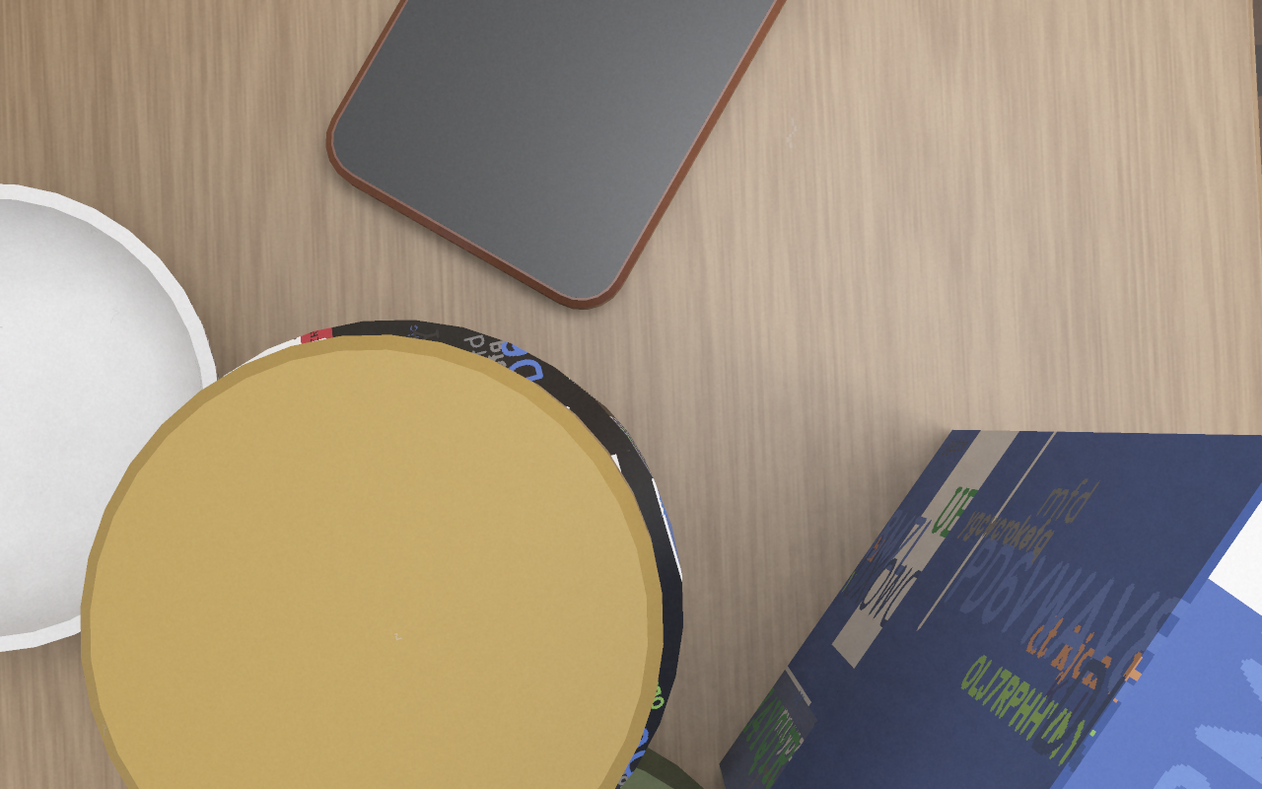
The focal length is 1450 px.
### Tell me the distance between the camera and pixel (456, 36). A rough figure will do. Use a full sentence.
The distance from the camera to pixel (456, 36) comes out to 312 mm.

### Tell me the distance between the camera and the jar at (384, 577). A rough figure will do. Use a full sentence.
The distance from the camera to the jar at (384, 577) comes out to 182 mm.

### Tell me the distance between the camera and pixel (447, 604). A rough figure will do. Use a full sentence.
The distance from the camera to pixel (447, 604) comes out to 181 mm.

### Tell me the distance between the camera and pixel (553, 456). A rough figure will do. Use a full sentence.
The distance from the camera to pixel (553, 456) comes out to 182 mm.

